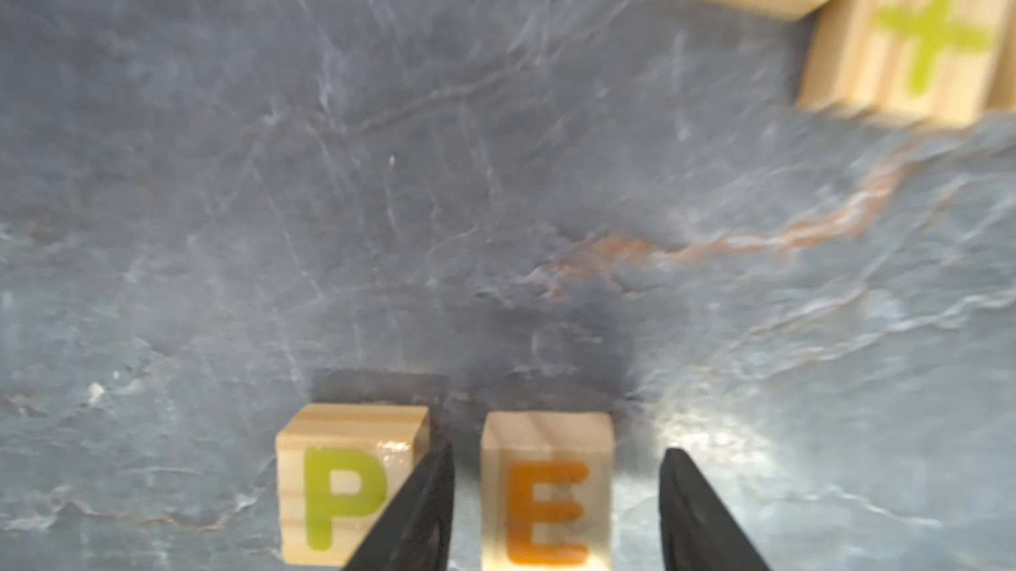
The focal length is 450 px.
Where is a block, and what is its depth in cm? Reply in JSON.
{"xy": [545, 453], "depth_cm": 9.7}
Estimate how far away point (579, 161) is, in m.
0.103
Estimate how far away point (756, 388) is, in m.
0.109
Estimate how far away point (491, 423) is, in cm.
10.5
